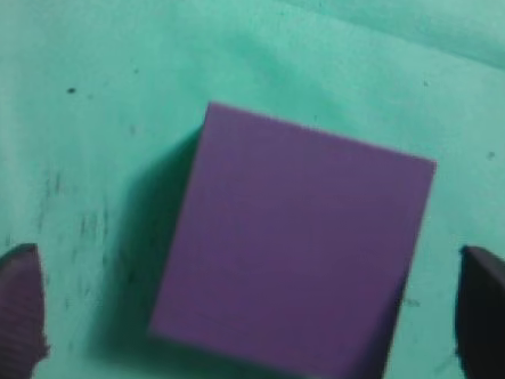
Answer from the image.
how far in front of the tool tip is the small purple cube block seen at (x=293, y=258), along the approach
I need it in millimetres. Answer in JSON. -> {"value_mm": 9}
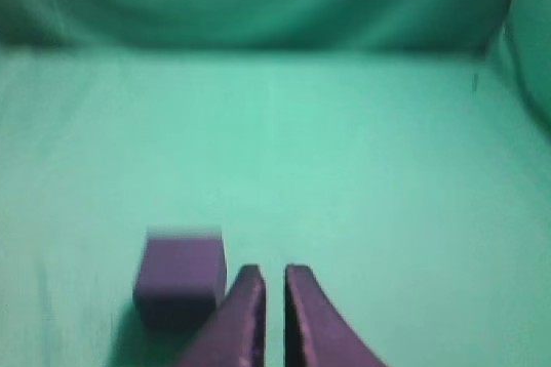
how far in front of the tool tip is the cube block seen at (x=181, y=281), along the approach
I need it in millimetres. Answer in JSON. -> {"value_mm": 171}
